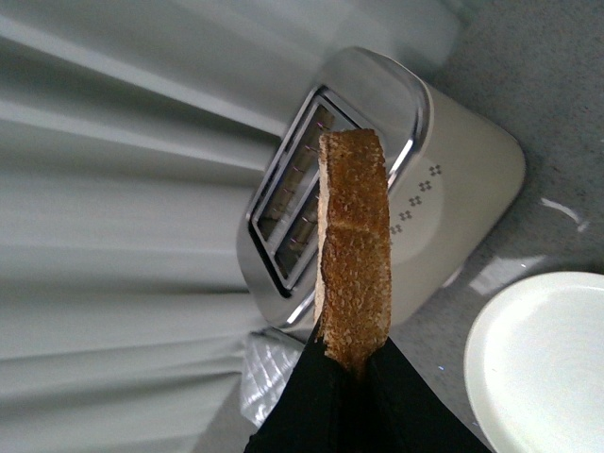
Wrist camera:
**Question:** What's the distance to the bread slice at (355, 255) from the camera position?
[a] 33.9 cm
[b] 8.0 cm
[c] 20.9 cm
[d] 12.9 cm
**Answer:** b

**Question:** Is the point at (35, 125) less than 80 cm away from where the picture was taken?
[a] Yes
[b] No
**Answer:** a

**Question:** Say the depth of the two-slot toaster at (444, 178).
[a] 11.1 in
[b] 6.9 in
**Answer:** a

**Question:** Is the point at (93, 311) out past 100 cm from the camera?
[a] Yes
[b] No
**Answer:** b

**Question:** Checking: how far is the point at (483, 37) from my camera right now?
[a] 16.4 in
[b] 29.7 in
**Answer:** a

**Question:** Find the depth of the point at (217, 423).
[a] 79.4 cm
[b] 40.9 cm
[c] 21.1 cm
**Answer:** a

